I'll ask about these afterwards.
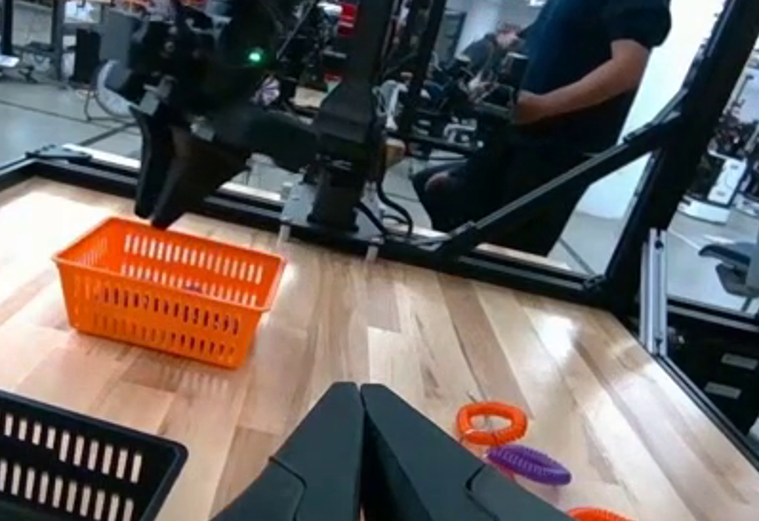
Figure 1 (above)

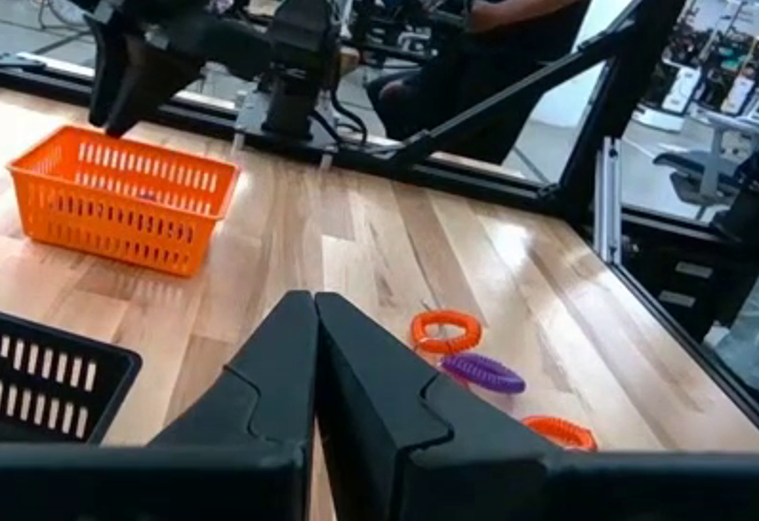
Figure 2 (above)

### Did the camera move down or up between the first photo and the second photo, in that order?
Down

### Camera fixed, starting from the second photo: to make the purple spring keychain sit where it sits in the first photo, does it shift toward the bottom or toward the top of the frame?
Toward the bottom

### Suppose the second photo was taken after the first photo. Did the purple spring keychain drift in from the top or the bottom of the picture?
The bottom

